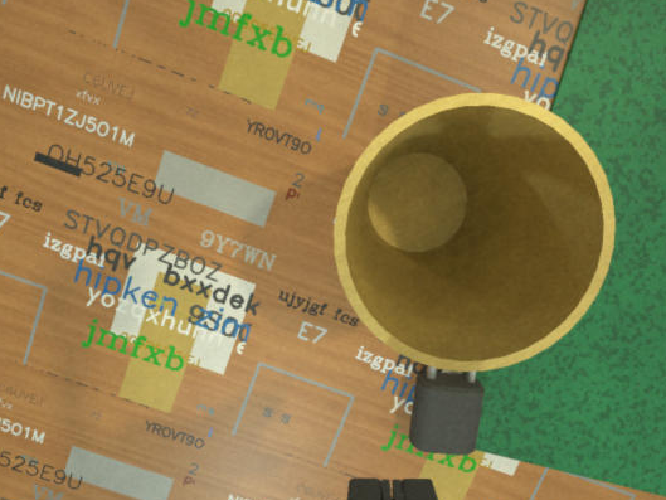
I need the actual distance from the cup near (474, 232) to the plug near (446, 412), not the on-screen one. That's roughly 8.5 cm.
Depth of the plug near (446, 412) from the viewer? It's 24.1 cm away.
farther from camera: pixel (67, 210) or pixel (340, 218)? Pixel (67, 210).
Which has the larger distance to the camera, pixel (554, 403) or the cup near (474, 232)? The more distant is pixel (554, 403).
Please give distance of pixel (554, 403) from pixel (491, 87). Somewhere around 15.9 cm.
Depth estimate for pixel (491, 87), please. About 23.7 cm.
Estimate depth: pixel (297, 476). Estimated at 27.3 cm.
